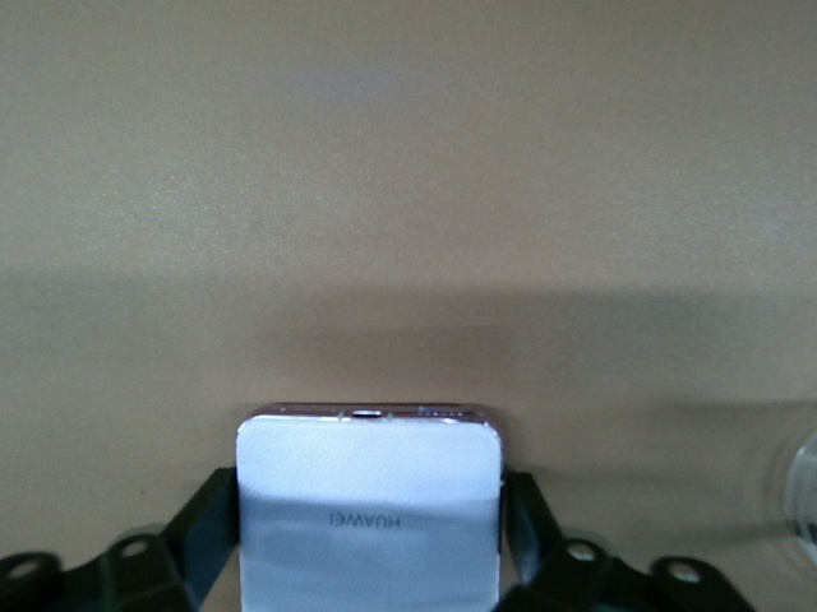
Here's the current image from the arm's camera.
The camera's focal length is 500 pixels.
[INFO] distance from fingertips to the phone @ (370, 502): 0.024 meters
